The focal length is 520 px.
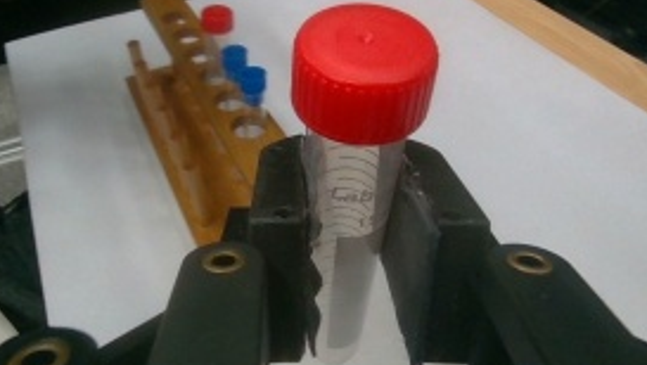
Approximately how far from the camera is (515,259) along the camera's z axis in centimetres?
7.2

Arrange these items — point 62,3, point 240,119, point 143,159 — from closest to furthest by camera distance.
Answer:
point 240,119
point 143,159
point 62,3

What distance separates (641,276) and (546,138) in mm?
134

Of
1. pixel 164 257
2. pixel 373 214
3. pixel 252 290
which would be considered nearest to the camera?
pixel 252 290

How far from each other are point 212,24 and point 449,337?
276mm

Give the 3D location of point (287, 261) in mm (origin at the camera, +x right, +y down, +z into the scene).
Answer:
(-5, 12, 76)

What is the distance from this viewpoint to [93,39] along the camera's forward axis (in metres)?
0.538

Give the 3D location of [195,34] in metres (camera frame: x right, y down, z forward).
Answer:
(-0.102, -0.118, 0.398)

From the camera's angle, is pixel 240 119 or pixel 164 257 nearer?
pixel 240 119

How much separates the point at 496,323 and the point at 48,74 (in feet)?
1.753

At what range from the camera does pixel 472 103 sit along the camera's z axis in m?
0.469

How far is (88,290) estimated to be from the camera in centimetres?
33.2

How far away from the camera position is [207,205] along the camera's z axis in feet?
1.144

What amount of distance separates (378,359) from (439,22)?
391 mm

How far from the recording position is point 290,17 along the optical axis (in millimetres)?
572

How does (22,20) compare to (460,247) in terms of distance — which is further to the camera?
(22,20)

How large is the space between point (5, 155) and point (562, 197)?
139.0 centimetres

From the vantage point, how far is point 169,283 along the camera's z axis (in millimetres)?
337

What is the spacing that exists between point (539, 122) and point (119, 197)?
35.5 centimetres

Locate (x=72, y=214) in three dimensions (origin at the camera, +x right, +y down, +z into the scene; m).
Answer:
(-0.187, 0.024, 0.374)

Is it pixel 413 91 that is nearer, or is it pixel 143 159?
pixel 413 91

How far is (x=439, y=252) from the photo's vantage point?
0.075m

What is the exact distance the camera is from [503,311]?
66 mm
